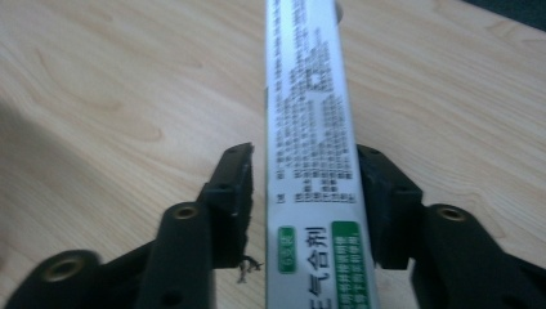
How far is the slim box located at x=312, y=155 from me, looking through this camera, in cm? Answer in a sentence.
In this image, the depth of the slim box located at x=312, y=155 is roughly 8.6 centimeters.
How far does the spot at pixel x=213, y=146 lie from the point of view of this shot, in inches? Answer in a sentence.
From the lens, the spot at pixel x=213, y=146 is about 7.4 inches away.
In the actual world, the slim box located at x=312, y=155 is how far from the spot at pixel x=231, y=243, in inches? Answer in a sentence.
The spot at pixel x=231, y=243 lies at a distance from the slim box located at x=312, y=155 of about 1.4 inches.
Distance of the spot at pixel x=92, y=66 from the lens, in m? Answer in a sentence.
The distance between the lens and the spot at pixel x=92, y=66 is 0.216 meters.
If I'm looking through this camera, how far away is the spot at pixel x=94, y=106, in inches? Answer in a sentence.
The estimated depth of the spot at pixel x=94, y=106 from the camera is 7.9 inches.
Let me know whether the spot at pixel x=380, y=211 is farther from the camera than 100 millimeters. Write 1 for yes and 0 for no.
0
